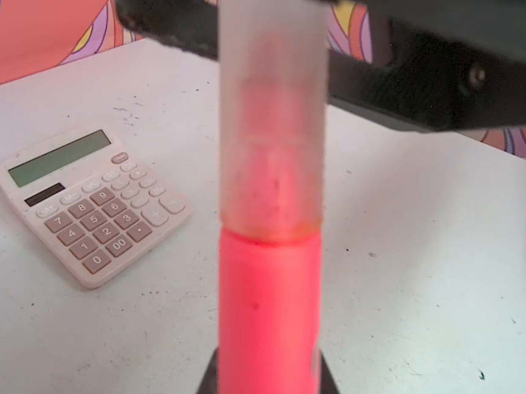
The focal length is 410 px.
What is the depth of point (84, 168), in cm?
39.9
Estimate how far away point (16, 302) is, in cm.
30.9
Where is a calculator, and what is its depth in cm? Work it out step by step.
Pixel: (90, 198)
Edges: (38, 237), (134, 156)
Size in pixels = √((134 - 38)² + (237 - 156)²) = 126 px
True size ≈ 11.5 cm
Depth = focal length · true size / size in pixels = 410 · 11.5 / 126 = 37.4 cm
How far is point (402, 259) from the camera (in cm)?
39.9
